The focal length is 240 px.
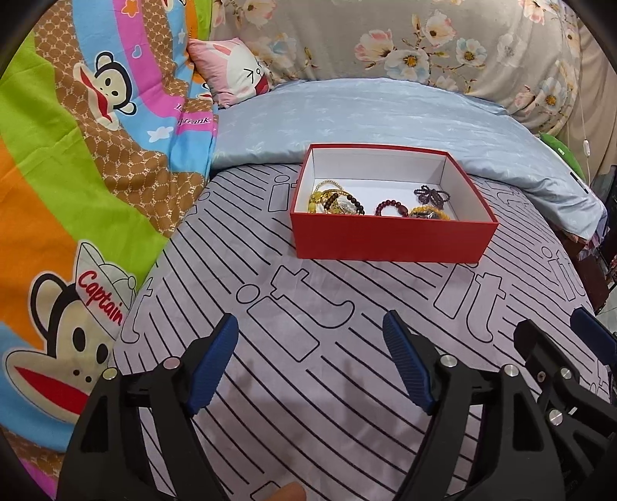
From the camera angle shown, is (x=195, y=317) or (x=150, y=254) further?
(x=150, y=254)

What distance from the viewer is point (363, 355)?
0.190 metres

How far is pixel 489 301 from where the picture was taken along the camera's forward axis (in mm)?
204

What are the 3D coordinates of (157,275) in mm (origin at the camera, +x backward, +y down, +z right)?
(-265, 33, -198)

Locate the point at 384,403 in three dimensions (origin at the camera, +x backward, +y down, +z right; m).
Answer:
(-0.158, 0.125, 0.062)

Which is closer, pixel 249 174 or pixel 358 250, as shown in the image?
pixel 358 250

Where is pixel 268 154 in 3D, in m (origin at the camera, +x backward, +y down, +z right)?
(-0.415, -0.179, -0.075)

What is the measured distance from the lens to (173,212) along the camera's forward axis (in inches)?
15.42

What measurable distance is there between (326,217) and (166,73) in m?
0.672

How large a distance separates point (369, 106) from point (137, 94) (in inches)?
25.44

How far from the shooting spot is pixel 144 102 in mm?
384

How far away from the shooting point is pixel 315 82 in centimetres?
87.6

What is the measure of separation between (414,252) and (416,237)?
0.022m

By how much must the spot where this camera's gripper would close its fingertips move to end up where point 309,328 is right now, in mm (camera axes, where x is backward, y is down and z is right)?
(-82, 38, 1)

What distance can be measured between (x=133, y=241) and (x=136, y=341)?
0.147m

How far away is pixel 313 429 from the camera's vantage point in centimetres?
14.9

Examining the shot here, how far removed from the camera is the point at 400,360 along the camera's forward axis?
90 millimetres

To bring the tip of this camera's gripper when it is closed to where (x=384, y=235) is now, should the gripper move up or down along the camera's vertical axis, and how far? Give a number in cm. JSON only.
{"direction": "up", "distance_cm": 4.9}

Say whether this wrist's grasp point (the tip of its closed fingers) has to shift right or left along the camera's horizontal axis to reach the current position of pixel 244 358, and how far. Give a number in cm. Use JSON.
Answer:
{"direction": "left", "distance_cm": 5.8}

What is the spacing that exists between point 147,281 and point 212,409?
190 mm

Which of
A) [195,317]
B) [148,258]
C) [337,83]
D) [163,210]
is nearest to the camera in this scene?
[195,317]

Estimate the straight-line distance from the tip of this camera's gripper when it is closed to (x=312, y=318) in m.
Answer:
0.092

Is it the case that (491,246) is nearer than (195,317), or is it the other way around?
(195,317)

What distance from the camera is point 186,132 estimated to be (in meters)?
0.452

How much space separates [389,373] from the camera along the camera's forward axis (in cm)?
17.6

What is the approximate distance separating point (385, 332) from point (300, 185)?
0.208 metres

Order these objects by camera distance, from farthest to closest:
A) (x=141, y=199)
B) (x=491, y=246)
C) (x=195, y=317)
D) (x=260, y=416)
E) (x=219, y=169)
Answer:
(x=219, y=169) → (x=141, y=199) → (x=491, y=246) → (x=195, y=317) → (x=260, y=416)
